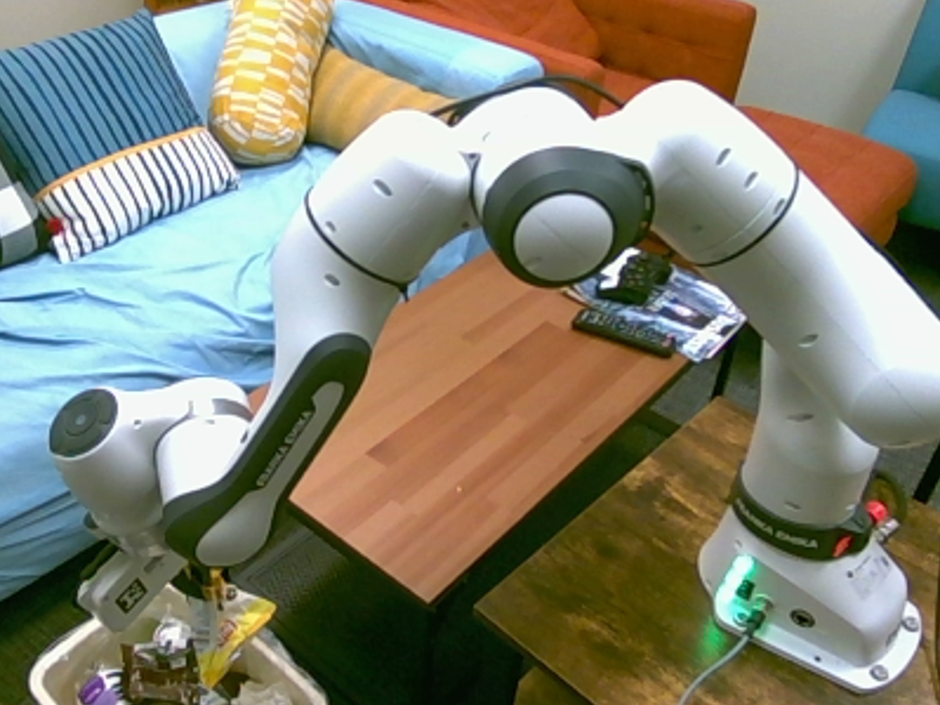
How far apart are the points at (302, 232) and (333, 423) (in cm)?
15.9
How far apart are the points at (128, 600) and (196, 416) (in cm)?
23.8
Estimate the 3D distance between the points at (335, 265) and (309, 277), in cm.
2.4
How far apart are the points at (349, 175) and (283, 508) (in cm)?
29.0
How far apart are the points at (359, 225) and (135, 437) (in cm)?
28.1
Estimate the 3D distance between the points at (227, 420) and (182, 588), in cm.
28.1
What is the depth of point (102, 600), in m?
0.904
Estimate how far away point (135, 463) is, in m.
0.824
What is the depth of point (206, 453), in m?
0.803
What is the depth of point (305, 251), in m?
0.739
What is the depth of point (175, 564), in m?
0.975
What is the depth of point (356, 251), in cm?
73.0
